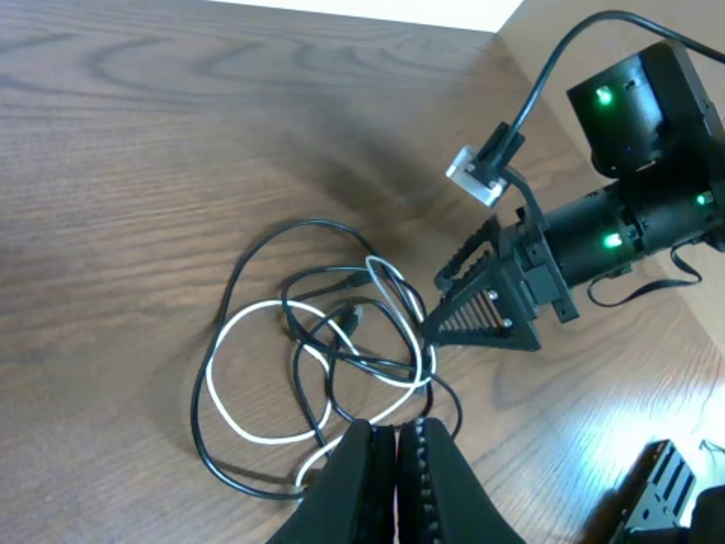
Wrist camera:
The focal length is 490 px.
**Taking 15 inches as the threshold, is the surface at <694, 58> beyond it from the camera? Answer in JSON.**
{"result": true}

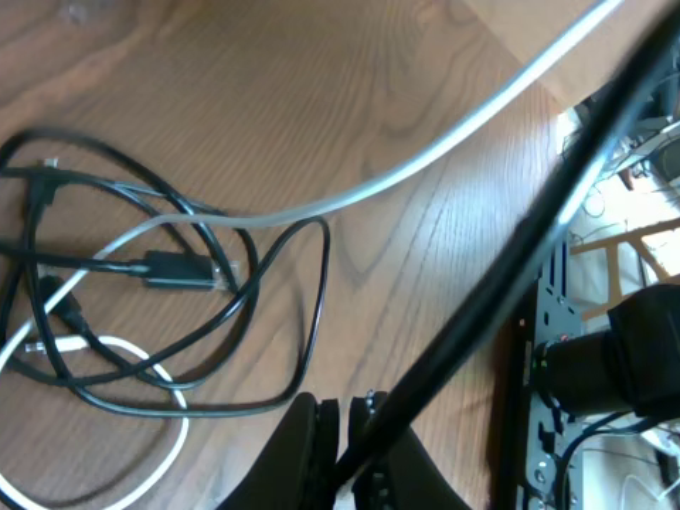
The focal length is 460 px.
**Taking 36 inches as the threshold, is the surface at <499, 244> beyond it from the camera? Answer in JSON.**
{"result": false}

